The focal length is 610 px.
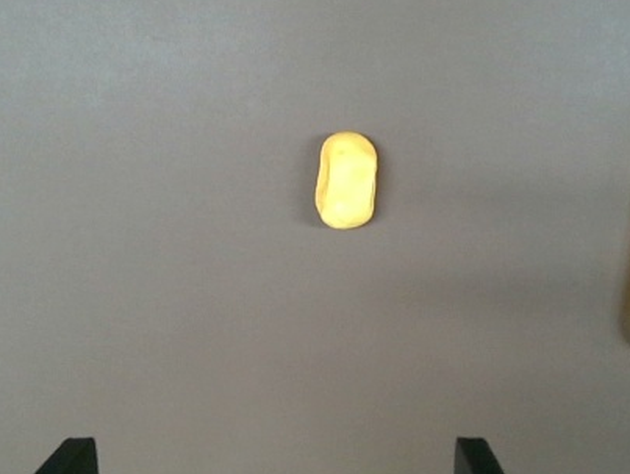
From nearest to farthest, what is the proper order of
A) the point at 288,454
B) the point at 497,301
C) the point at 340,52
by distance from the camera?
the point at 340,52, the point at 497,301, the point at 288,454

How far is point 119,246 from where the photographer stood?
23.98 inches

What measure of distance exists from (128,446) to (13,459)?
0.13 metres

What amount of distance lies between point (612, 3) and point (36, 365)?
670 mm

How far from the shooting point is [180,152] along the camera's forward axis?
587mm

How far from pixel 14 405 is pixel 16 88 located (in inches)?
13.23

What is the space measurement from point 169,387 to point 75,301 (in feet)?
0.43

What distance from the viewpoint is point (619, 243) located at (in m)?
0.59

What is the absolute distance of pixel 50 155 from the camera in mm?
593

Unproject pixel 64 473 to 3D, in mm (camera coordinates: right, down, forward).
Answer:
(-54, 51, 130)

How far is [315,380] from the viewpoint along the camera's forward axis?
633 millimetres

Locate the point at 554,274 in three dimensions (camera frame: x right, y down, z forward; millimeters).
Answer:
(238, 38, 601)

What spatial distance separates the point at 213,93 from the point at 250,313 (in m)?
0.22

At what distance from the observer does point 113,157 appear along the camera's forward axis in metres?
0.59

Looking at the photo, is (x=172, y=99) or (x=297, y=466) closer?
(x=172, y=99)

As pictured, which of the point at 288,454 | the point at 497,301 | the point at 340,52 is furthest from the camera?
the point at 288,454

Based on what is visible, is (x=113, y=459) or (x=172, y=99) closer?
(x=172, y=99)

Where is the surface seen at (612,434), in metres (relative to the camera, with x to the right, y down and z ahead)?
(0.315, 0.209, 0.634)

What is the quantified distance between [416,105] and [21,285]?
43.8 cm

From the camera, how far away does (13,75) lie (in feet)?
1.90

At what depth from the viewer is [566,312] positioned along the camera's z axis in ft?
2.00

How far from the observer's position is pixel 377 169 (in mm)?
586

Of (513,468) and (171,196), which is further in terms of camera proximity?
(513,468)
